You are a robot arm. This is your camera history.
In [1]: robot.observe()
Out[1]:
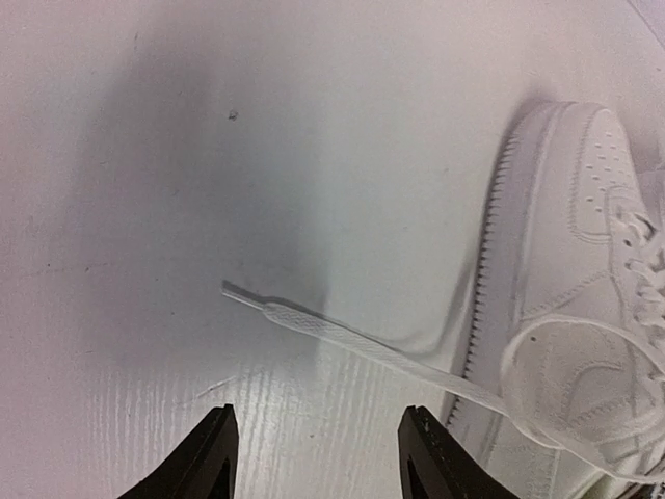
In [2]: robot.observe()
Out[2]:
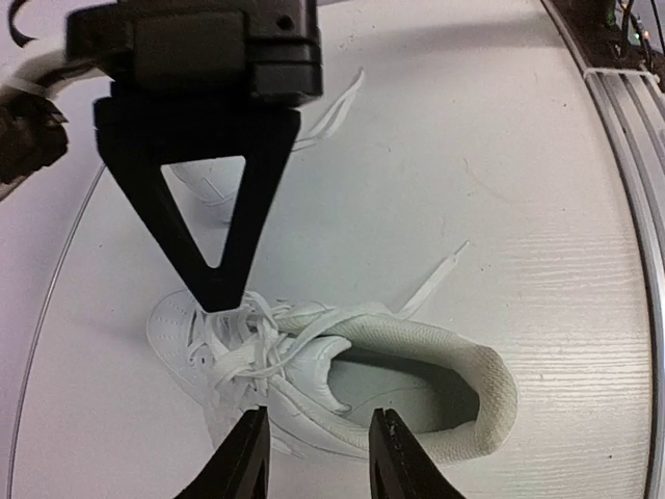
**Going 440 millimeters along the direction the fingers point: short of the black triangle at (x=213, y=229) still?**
no

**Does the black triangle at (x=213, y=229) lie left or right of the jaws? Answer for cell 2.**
left

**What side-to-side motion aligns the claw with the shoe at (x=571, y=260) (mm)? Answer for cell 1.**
right by 117 millimeters

